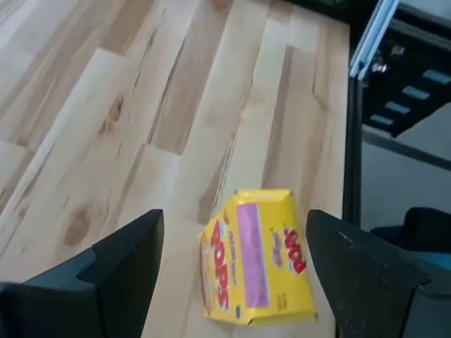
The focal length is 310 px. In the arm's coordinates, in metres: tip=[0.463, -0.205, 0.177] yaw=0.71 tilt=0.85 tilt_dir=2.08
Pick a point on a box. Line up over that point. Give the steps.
Box: at (254, 264)
Spot straight below the gripper: (178, 286)
Error right in the picture ≈ 0.024 m
Error up in the picture ≈ -0.002 m
Picture right, in the arm's axes = (cos(yaw), sin(yaw)) = (cos(0.71), sin(0.71)) = (0.758, 0.652)
Picture up, in the arm's axes = (-sin(yaw), cos(yaw)) = (-0.652, 0.758)
Move = error right × picture right + error up × picture up = 0.024 × (0.758, 0.652) + (-0.002) × (-0.652, 0.758) = (0.019, 0.014) m
Goal = tip + move = (0.463, -0.205) + (0.019, 0.014) = (0.482, -0.191) m
Distance to move = √(0.019² + 0.014²) = 0.024 m
Lined up to begin with (within 0.02 m)? 0.024 ≥ 0.02, so no
